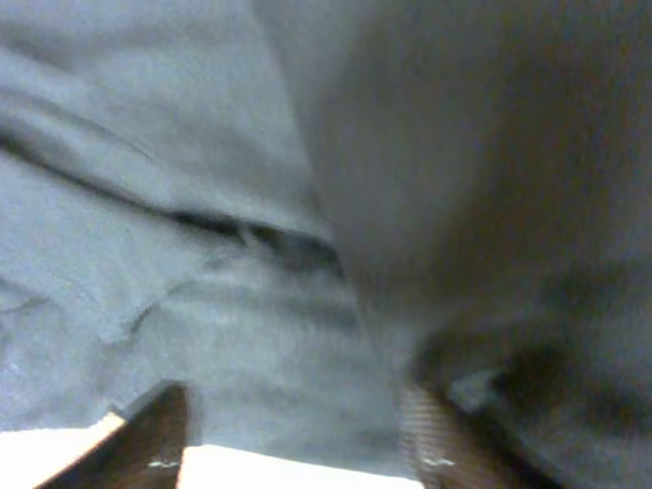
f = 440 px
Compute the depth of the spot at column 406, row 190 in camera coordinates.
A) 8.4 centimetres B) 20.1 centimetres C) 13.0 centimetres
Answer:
C
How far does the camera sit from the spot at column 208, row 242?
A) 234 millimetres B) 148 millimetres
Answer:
B
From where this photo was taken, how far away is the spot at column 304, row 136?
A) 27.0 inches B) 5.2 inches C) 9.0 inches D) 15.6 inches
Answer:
B
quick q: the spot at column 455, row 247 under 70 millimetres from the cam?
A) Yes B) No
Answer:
B
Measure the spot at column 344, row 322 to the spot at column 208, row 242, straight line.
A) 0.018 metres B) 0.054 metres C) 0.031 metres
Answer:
B
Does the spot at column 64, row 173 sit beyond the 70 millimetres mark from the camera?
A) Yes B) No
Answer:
A
